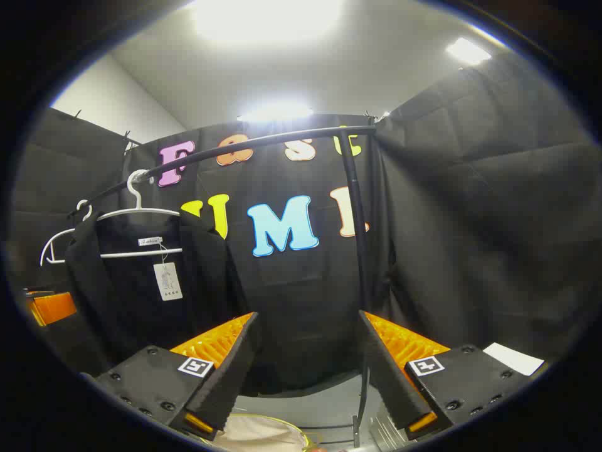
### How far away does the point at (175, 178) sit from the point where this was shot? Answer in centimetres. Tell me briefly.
The point at (175, 178) appears at a camera distance of 101.9 cm.

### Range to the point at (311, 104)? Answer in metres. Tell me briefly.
Measured from the camera, the point at (311, 104) is 2.450 m away.

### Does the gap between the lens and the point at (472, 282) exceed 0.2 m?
yes

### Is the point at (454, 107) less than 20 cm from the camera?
no

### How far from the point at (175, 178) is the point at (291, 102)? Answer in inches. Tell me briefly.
The distance separating the point at (291, 102) and the point at (175, 178) is roughly 88.3 in.

